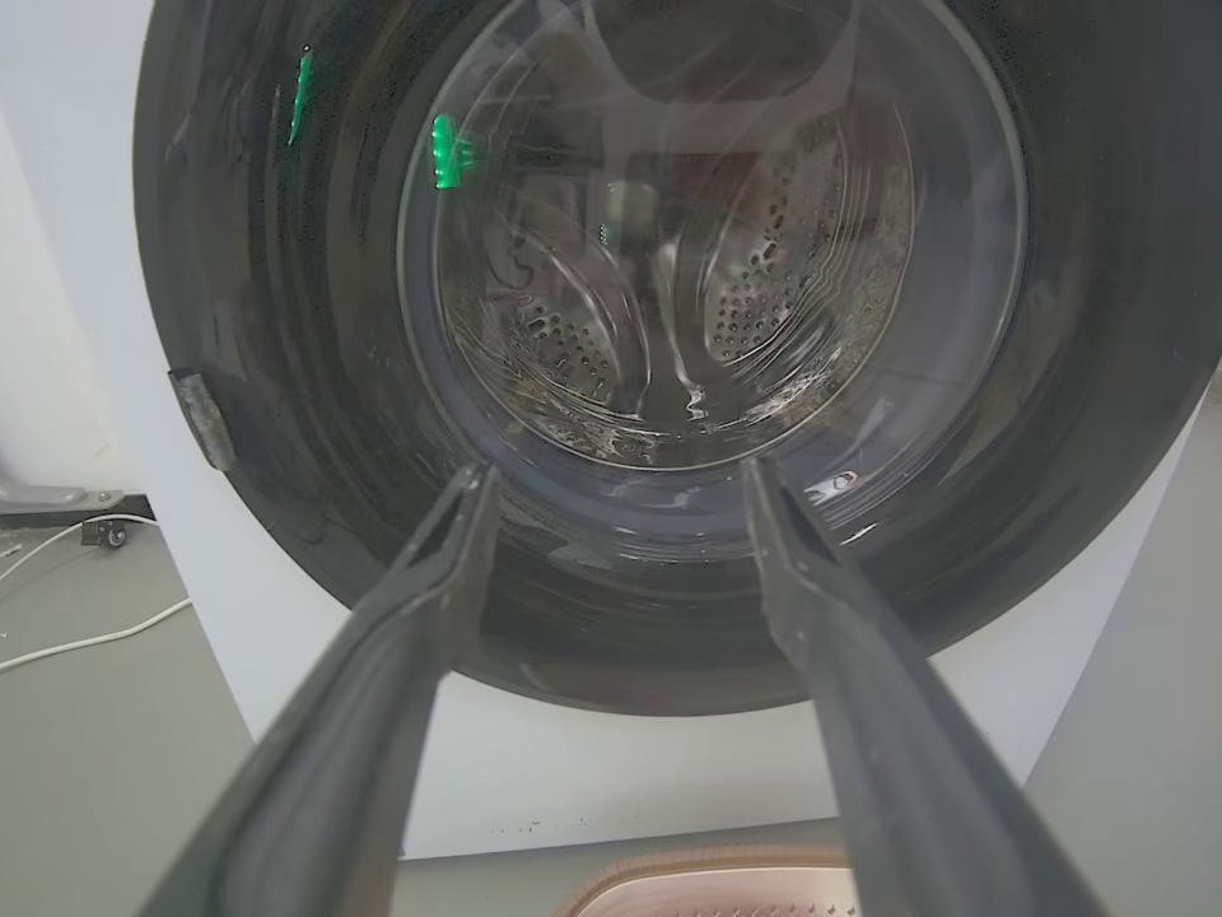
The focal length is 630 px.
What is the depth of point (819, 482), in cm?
38.8
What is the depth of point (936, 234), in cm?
33.6
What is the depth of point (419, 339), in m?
0.32
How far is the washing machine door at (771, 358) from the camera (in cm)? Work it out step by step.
Real size: about 49.0 cm
Opposite edges: (167, 358), (1220, 358)
Size in pixels = 1220 - 167 = 1053 px
Depth = focal length * real size / size in pixels = 630 * 49.0 / 1053 = 29.3 cm
